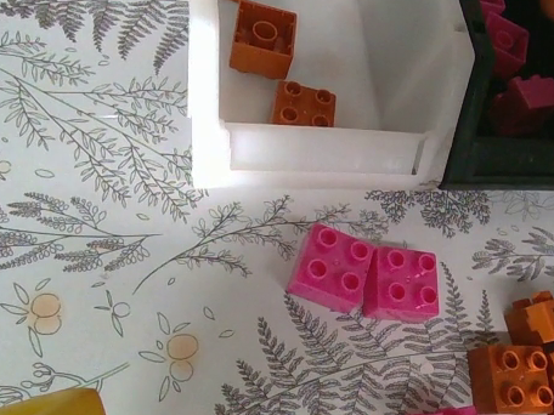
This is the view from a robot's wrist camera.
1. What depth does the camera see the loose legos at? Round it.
23 centimetres.
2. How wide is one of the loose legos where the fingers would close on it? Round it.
4 centimetres.
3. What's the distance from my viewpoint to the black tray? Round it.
25 centimetres.
